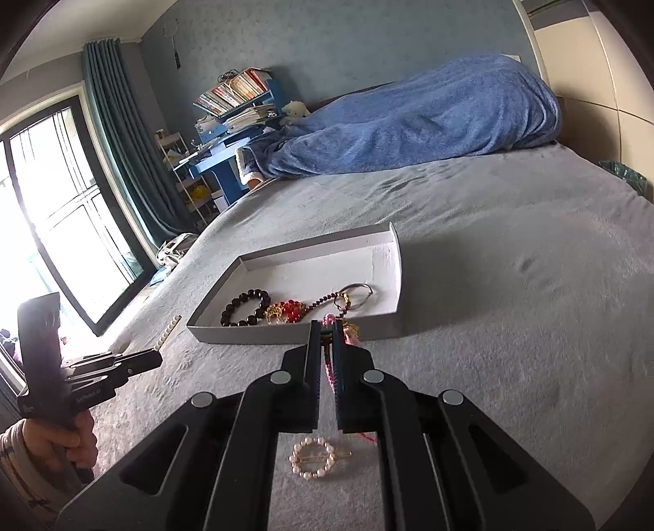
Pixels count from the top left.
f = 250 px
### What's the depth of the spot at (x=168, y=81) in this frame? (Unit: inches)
About 60.3 in.

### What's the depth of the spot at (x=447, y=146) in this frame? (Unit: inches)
About 28.1 in.

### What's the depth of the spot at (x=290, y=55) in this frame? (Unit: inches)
About 51.2 in.

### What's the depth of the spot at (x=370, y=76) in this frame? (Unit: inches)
About 50.5 in.

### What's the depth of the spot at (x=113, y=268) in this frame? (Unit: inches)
About 62.5 in.

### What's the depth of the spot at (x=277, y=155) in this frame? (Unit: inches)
About 40.7 in.

